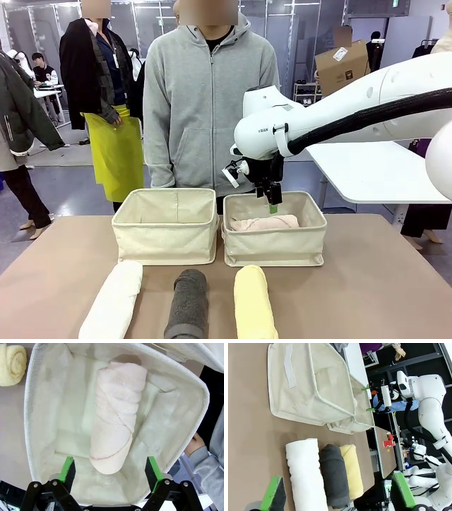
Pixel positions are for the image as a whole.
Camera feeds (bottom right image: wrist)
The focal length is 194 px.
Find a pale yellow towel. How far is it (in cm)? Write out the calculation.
Location: (352, 469)
Endpoints: (347, 444), (357, 497)
Size in the image = sqrt((357 - 347)^2 + (497 - 444)^2) = 54 px
Actual size: about 21.0 cm
Depth = focal length * actual size / size in the image = 194 * 21.0 / 54 = 75.4 cm
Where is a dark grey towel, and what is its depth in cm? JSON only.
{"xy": [334, 474], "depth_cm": 58.9}
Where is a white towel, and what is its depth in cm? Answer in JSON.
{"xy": [306, 478], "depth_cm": 44.4}
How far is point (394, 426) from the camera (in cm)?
459.4
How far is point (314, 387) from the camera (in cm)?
42.0
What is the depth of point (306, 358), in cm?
43.7
